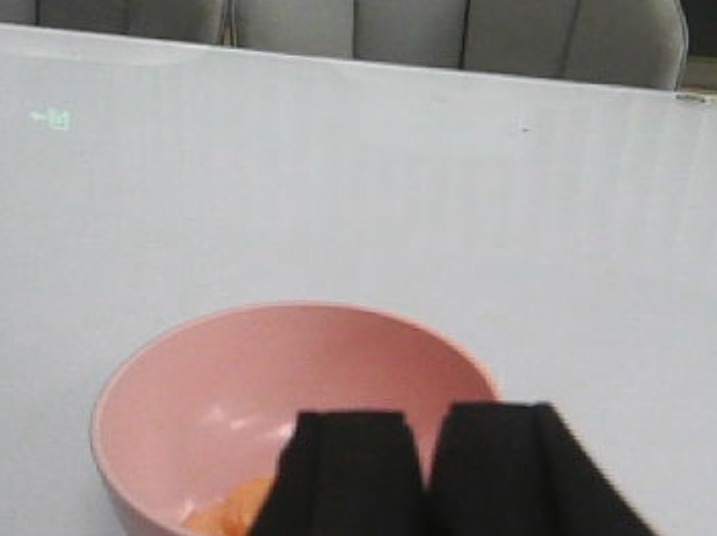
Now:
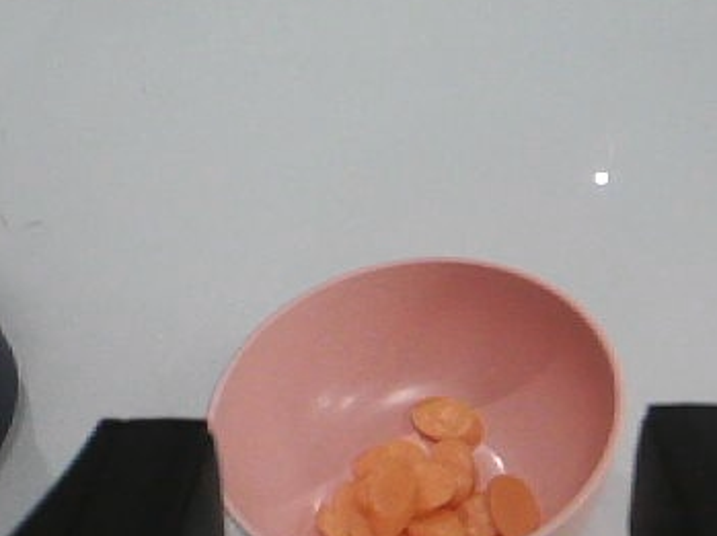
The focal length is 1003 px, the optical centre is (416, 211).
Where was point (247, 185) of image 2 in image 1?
[168, 244]
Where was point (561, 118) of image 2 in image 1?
[478, 240]
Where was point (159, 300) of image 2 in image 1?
[58, 324]
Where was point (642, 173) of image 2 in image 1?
[545, 296]
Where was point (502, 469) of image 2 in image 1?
hidden
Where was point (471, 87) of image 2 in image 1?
[399, 202]
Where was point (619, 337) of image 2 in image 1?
hidden
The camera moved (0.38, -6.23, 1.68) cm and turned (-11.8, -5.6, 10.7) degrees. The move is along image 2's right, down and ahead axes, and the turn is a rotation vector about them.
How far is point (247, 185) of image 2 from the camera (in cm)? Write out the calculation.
In image 1: (168, 244)
Lens distortion: small
Without the rotation = (168, 244) rotated by (11.8, 5.6, -10.7) degrees = (259, 74)
Disparity in y = 74 − 185 = -111 px
Pixels from centre = 74 − 211 = -137 px
Depth = (focal length × move down − pixels from centre × move ahead) ÷ disparity = (1003 × (-6.23) − (-137) × 1.68) ÷ (-111) = (-6248.69 − (-230.16)) ÷ (-111) = -6018.53 ÷ (-111) = 54.2 cm
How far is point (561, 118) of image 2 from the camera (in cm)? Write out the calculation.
In image 1: (478, 240)
Lens distortion: small
Without the rotation = (478, 240) rotated by (11.8, 5.6, -10.7) degrees = (564, 10)
Disparity in y = 10 − 118 = -108 px
Pixels from centre = 10 − 211 = -201 px
Depth = (focal length × move down − pixels from centre × move ahead) ÷ disparity = (1003 × (-6.23) − (-201) × 1.68) ÷ (-108) = (-6248.69 − (-337.68)) ÷ (-108) = -5911.01 ÷ (-108) = 54.7 cm
